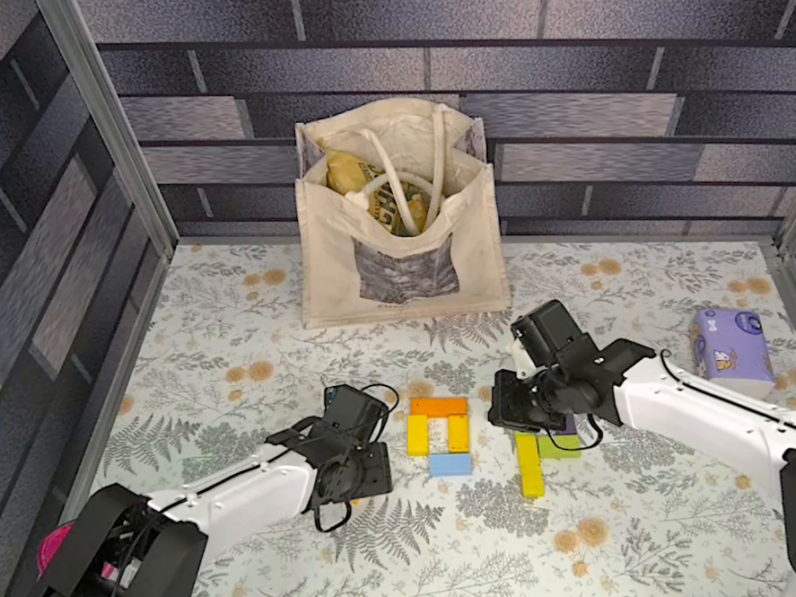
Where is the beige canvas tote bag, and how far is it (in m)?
(399, 206), 0.974 m
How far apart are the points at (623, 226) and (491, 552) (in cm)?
68.7
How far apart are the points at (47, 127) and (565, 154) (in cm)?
79.9
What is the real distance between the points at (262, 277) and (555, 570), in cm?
70.2
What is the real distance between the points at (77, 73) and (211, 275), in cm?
38.3
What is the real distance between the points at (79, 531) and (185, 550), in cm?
8.4
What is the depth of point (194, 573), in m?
0.466
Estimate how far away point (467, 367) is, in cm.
105.8
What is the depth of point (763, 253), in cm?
122.4
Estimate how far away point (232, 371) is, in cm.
105.5
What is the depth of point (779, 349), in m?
1.083
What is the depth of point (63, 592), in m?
0.449
